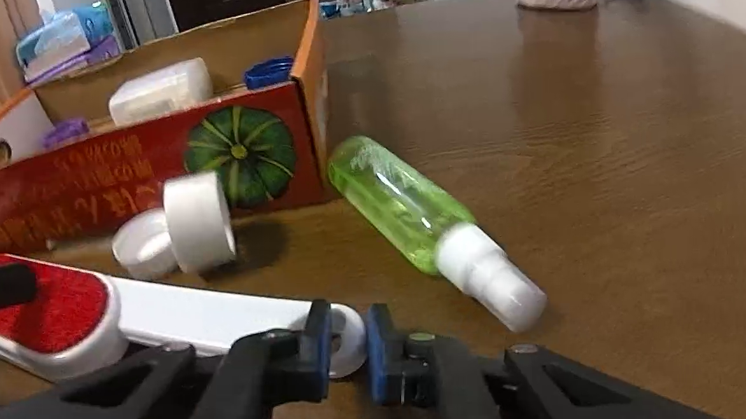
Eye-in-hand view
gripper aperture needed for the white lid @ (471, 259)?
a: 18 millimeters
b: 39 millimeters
a: 18 millimeters
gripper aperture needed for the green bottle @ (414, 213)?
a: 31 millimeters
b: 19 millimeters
a: 31 millimeters
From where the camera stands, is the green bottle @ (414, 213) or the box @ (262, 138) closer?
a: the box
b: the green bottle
b: the green bottle
